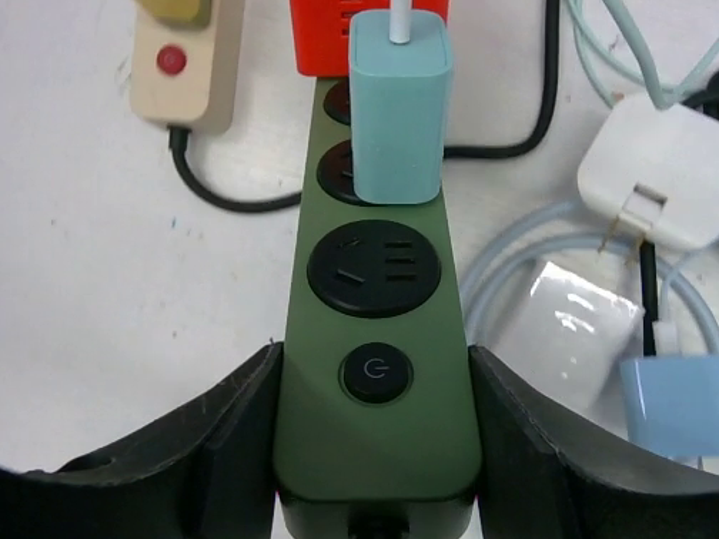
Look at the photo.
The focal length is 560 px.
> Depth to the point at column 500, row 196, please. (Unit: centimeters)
29.2 cm.
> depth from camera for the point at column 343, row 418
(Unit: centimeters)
Approximately 12.7 cm.
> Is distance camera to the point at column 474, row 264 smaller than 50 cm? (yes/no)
Yes
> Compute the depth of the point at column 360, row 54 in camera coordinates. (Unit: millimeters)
Estimated at 153 mm.
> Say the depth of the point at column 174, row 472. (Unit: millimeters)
About 71 mm.
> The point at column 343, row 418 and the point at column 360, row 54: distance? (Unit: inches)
3.8 in
